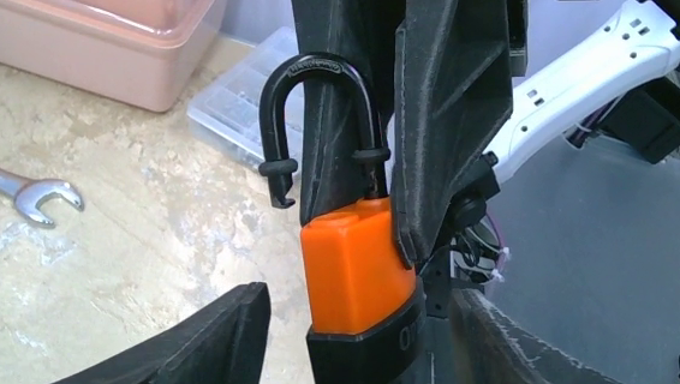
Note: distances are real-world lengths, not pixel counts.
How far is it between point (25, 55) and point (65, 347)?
0.303m

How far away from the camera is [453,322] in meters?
0.135

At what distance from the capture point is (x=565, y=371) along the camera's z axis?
0.081 metres

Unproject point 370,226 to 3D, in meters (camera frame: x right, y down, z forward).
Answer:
(0.008, 0.008, 0.125)

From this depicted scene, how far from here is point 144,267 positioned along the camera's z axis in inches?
18.63

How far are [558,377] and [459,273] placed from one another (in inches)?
19.19

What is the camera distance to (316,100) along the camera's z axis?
142 mm

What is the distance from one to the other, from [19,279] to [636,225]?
2.400ft

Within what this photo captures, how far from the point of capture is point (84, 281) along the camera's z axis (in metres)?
0.451

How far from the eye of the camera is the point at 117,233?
1.595 feet

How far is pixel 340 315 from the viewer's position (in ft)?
0.402

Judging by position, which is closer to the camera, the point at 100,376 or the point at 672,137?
the point at 100,376

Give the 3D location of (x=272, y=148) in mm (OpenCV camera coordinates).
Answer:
(-18, -12, 143)

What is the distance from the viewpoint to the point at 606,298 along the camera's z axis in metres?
0.597

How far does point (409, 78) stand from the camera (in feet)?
0.439

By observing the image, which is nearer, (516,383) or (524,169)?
(516,383)

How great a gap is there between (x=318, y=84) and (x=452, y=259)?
445 millimetres

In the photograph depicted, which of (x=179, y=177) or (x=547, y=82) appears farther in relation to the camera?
(x=179, y=177)

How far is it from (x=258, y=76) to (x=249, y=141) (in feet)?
0.322

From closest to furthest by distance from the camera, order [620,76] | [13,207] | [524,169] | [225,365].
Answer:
[225,365] → [620,76] → [13,207] → [524,169]

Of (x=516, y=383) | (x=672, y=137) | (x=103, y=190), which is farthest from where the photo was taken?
(x=672, y=137)

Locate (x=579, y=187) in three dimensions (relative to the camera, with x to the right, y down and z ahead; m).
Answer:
(0.345, -0.006, 0.715)

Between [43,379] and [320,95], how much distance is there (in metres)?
0.372
